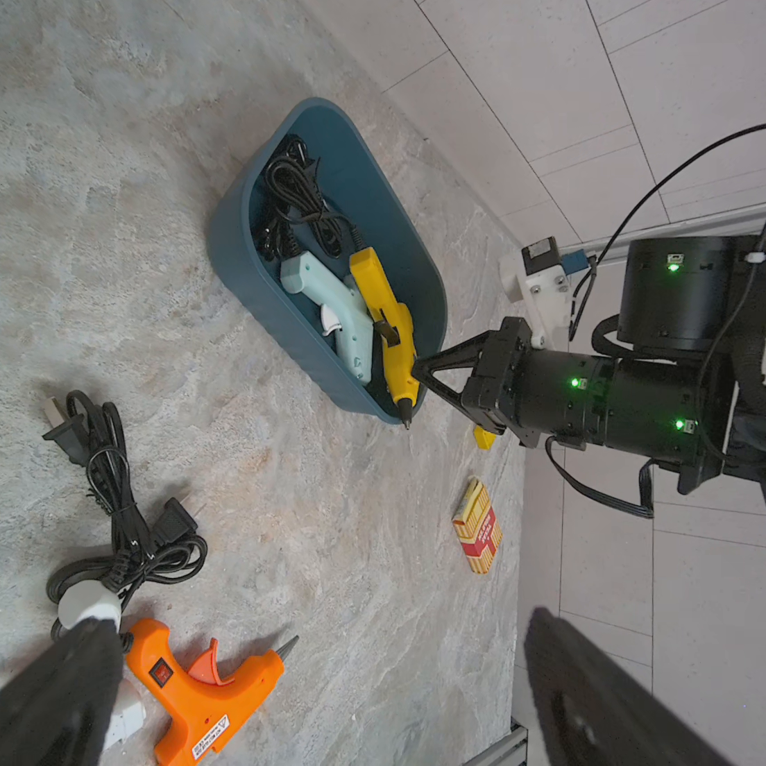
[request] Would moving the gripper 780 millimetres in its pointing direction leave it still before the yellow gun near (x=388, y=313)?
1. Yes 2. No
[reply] 2. No
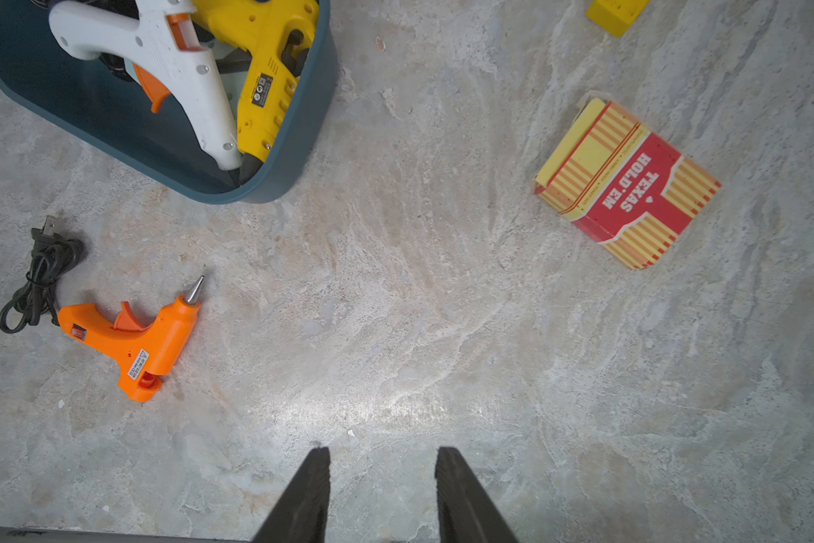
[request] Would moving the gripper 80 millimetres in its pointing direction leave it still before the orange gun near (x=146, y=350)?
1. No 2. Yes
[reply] 2. Yes
